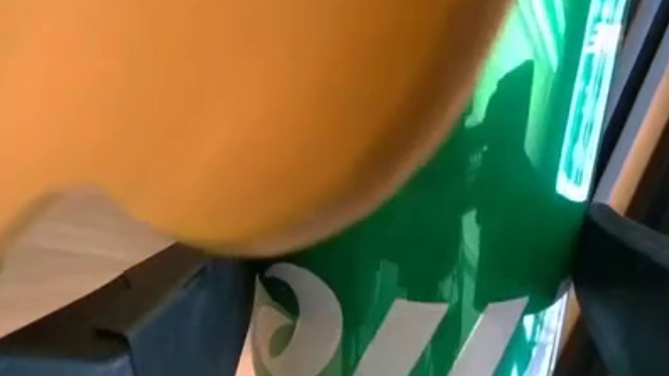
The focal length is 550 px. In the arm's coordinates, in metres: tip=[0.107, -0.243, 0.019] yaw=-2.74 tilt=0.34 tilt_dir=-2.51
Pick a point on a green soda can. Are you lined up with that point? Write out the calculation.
Green soda can: at (451, 231)
Where the gripper would land: (418, 240)
Error right in the image ≈ -0.005 m, ignoring height (the point only appears right of the landing spot because of the viewpoint)
Error up in the image ≈ 0.013 m
Image right, in the arm's axes = (cos(yaw), sin(yaw)) = (cos(-2.74), sin(-2.74)) = (-0.920, -0.391)
Image up, in the arm's axes = (-sin(yaw), cos(yaw)) = (0.391, -0.920)
Move = error right * image right + error up * image up = -0.005 * (-0.920, -0.391) + 0.013 * (0.391, -0.920) = (0.010, -0.010) m
Target = tip + move = (0.107, -0.243) + (0.010, -0.010) = (0.117, -0.253) m
Distance to move = sqrt(0.010^2 + (-0.010)^2) = 0.014 m
Lined up (within 0.02 m)? 0.014 < 0.02, so yes
